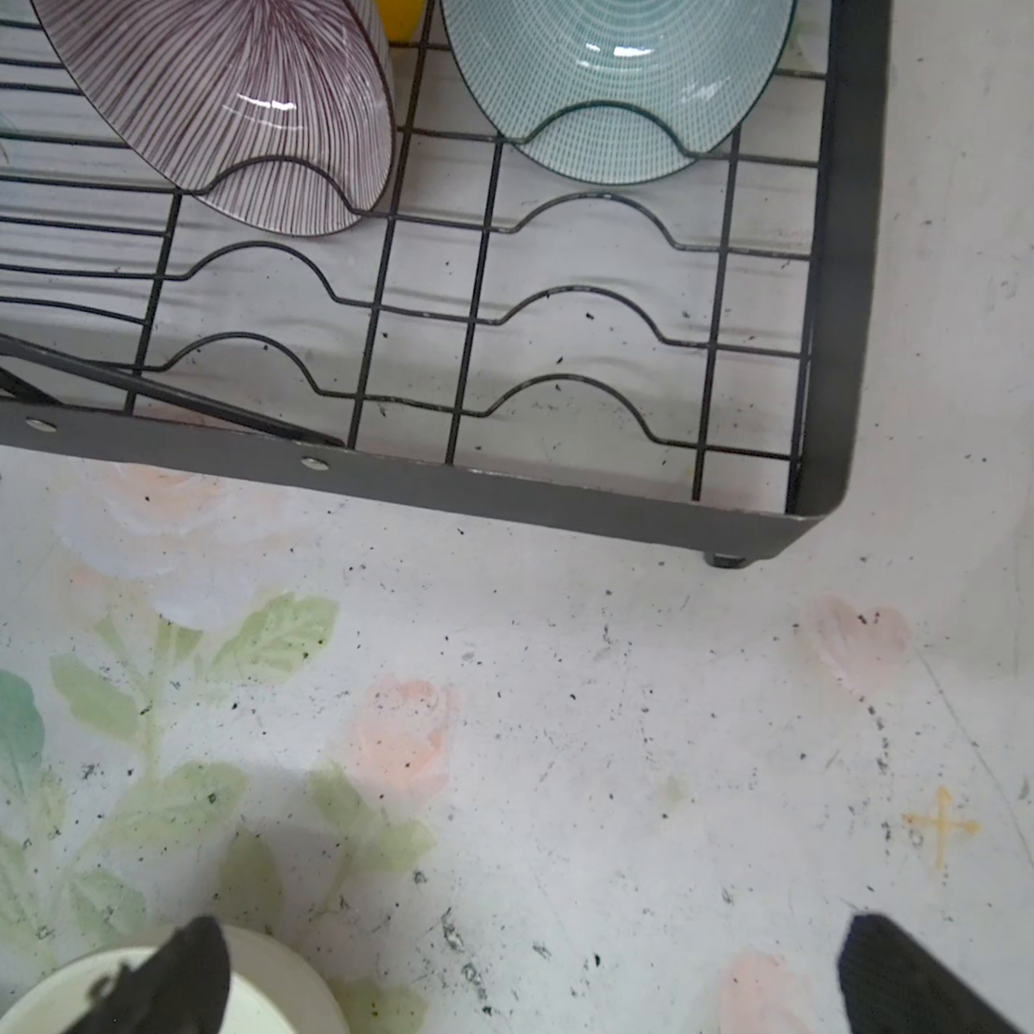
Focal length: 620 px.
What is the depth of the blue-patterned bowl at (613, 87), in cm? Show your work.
Physical size ~ 10.3 cm
Opposite edges: (471, 92), (761, 92)
Size in pixels = 761 - 471 = 290 px
Depth = focal length * physical size / size in pixels = 620 * 10.3 / 290 = 22.0 cm
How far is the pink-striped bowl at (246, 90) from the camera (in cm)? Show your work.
Physical size ~ 10.3 cm
Opposite edges: (104, 118), (392, 118)
Size in pixels = 392 - 104 = 288 px
Depth = focal length * physical size / size in pixels = 620 * 10.3 / 288 = 22.2 cm
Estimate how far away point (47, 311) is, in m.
0.273
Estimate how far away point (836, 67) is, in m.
0.230
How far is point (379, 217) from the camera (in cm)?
25.1
